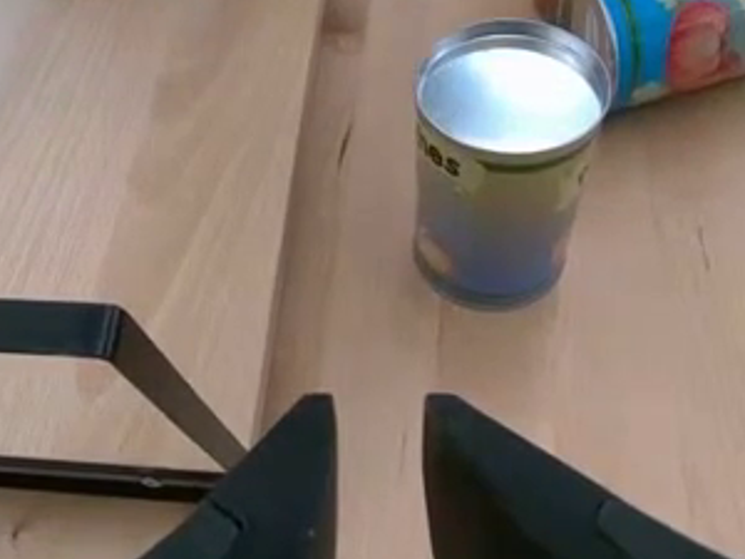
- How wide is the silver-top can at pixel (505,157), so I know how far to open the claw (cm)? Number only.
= 5.9
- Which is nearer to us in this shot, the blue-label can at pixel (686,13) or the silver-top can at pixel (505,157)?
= silver-top can
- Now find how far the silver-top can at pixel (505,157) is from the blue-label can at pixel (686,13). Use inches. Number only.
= 5.9
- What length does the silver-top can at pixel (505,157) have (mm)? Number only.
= 115
